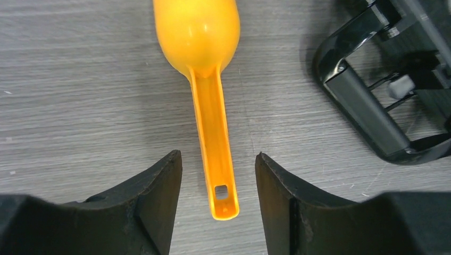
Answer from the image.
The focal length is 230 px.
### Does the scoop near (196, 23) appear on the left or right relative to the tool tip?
Left

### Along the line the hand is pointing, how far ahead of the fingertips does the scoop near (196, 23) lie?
About 5.7 centimetres

